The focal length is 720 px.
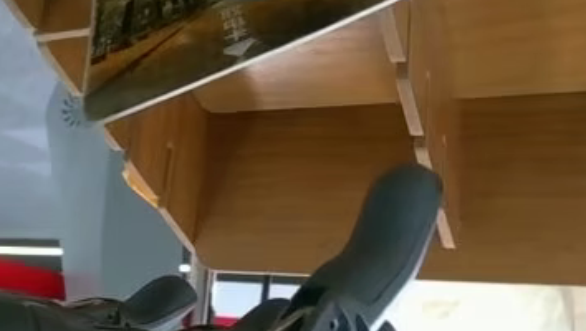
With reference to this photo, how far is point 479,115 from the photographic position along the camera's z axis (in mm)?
240

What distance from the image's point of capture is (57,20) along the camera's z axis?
7.19 inches

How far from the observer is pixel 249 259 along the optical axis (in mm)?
249

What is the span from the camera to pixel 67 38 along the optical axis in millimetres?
183
